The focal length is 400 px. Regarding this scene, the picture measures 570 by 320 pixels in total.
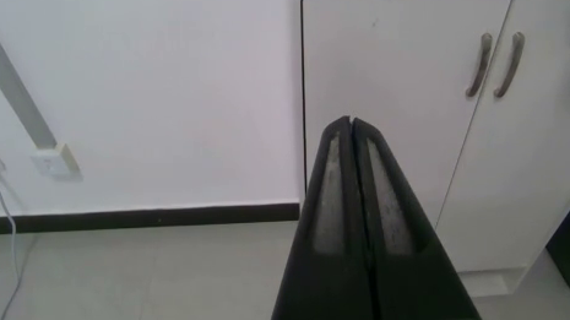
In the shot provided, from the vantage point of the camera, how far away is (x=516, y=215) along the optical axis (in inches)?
25.74

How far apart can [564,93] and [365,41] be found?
0.279m

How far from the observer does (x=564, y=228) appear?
0.849 m

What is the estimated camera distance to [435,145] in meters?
0.537

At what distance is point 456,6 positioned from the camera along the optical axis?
39.9cm

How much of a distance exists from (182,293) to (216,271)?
0.086m

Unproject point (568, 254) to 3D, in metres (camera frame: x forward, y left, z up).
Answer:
(0.840, -0.624, -0.209)

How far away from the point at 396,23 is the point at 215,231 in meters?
0.749

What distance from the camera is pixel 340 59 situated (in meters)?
0.433

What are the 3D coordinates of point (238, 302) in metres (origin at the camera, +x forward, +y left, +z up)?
(0.901, 0.100, -0.311)

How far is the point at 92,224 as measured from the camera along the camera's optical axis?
1031mm

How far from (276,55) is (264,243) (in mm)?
475

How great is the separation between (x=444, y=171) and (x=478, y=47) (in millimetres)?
203

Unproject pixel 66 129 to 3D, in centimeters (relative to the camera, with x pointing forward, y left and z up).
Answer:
(83.3, 43.1, 6.1)

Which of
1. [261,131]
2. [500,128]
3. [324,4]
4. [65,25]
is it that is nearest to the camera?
[324,4]

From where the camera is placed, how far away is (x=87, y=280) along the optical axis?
37.79 inches

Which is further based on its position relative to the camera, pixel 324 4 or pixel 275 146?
pixel 275 146

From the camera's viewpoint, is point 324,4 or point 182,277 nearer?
point 324,4

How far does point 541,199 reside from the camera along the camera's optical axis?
62.5 centimetres

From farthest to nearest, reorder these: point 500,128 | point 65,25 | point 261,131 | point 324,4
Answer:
1. point 261,131
2. point 65,25
3. point 500,128
4. point 324,4

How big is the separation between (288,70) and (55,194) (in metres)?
0.628

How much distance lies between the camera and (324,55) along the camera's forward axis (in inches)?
16.89

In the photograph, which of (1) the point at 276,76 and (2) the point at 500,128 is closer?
(2) the point at 500,128
